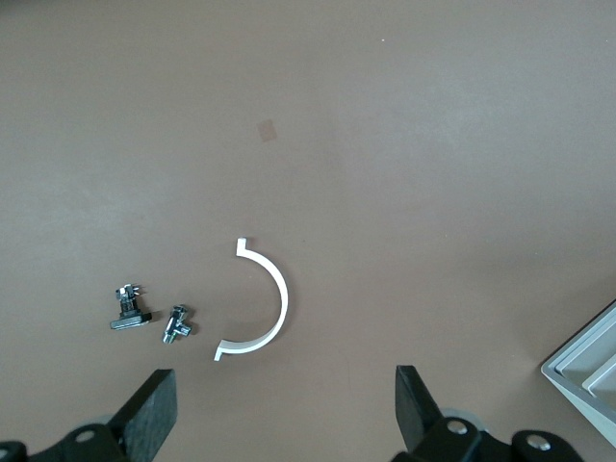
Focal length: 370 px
**depth of pixel (177, 98)
Report lengths in cm. No need to be exact.**
56 cm

**What depth does the camera see pixel (295, 32) at? Report lengths in cm. No need to be exact.**
54 cm

**Find the distance between pixel (88, 333) and the camera. Report lengths in cm. No need to be exact.**
60 cm

**What is the depth value of pixel (243, 274)? Report lengths in cm. No need to be exact.**
58 cm

